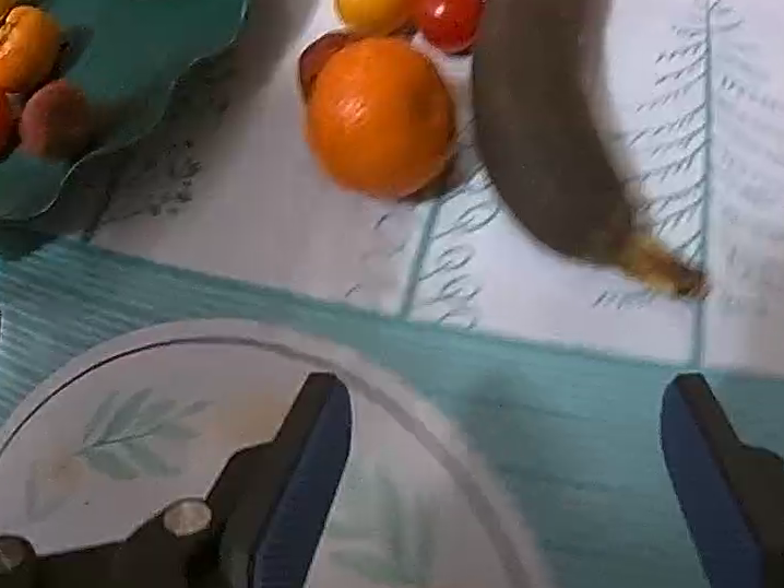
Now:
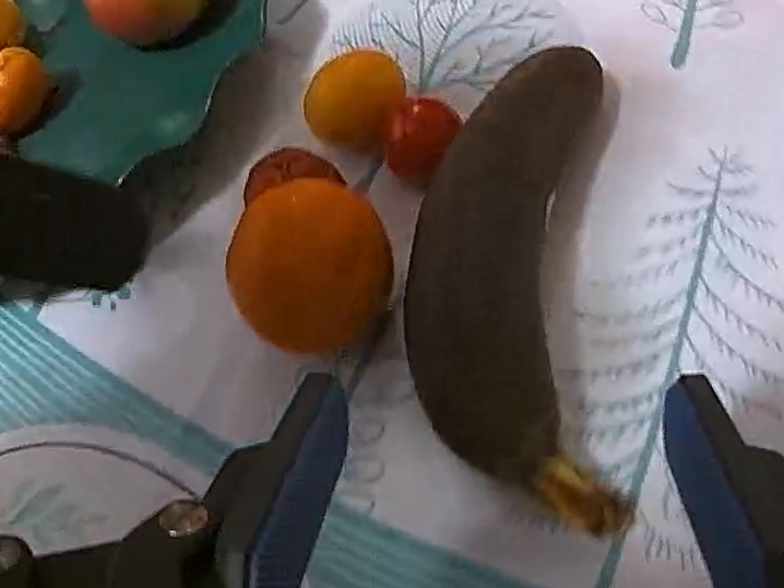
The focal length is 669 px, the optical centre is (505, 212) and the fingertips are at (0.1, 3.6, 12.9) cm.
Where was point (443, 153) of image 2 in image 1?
[478, 19]
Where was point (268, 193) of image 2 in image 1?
[334, 63]
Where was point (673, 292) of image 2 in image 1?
[693, 107]
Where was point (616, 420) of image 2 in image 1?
[672, 209]
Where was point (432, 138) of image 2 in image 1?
[463, 10]
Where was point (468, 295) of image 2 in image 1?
[534, 121]
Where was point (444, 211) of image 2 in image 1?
[498, 58]
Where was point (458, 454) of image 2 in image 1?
[550, 247]
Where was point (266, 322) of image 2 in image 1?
[353, 173]
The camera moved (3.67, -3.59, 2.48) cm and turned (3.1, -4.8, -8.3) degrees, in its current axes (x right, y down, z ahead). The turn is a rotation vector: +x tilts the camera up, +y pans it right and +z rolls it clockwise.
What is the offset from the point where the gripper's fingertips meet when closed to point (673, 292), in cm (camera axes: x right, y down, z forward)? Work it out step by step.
In image 1: (693, 107)
Lens distortion: small
Corrected for the turn = (693, 107) rotated by (-3.1, 4.8, 8.3) degrees = (765, 174)
Parallax in y = 174 − 292 = -118 px
Pixels from centre = 174 − 212 = -38 px
Depth = (focal length × move down − pixels from centre × move ahead) ÷ parallax = (669 × (-3.59) − (-38) × 2.48) ÷ (-118) = (-2401.71 − (-94.24)) ÷ (-118) = -2307.47 ÷ (-118) = 19.6 cm
Right of the camera = (x − centre x) × depth ÷ focal length = (673 − 505) × 19.6 ÷ 669 = 4.9 cm
Down from the camera = (y − centre y) × depth ÷ focal length = (292 − 212) × 19.6 ÷ 669 = 2.3 cm
From the fingertips = (right, down, depth) − fingertips = (4.9, 2.3, 19.6) − (0.1, 3.6, 12.9) = (4.8, -1.3, 6.7) cm
Between the fingers? no
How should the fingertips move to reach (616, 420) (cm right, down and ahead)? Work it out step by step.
In image 1: (672, 209)
Lens distortion: small
Corrected for the turn = (672, 209) rotated by (-3.1, 4.8, 8.3) degrees = (729, 274)
Parallax in y = 274 − 420 = -146 px
Pixels from centre = 274 − 212 = 62 px
Depth = (focal length × move down − pixels from centre × move ahead) ÷ parallax = (669 × (-3.59) − 62 × 2.48) ÷ (-146) = (-2401.71 − 153.76) ÷ (-146) = -2555.47 ÷ (-146) = 17.5 cm
Right of the camera ≈ 3.0 cm
Down from the camera ≈ 5.7 cm
From the fingertips = (right, down, depth) − fingertips = (3.0, 5.7, 17.5) − (0.1, 3.6, 12.9) = (2.9, 2.1, 4.6) cm
Between the fingers? no
